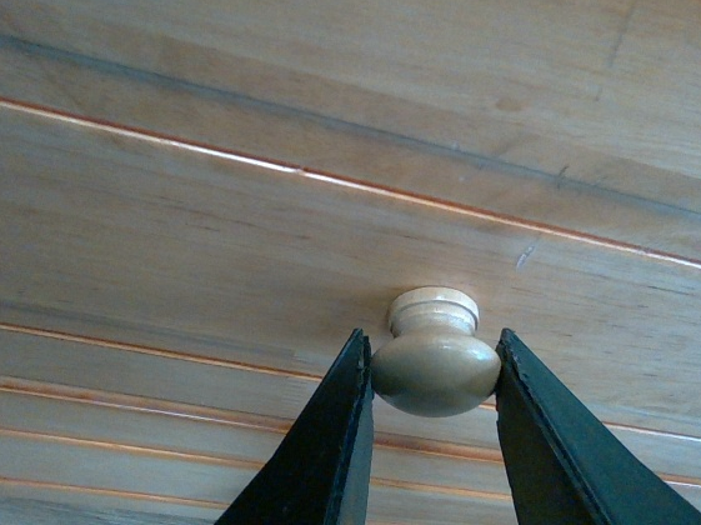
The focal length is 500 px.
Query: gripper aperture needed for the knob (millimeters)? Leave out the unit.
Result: 20
